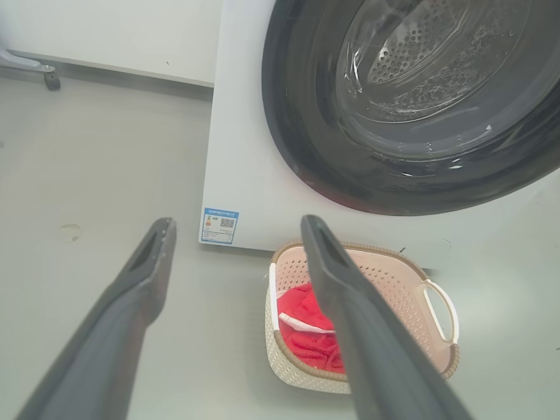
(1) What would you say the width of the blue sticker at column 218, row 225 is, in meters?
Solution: About 0.071 meters
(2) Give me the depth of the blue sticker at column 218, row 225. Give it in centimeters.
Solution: About 66.2 centimeters
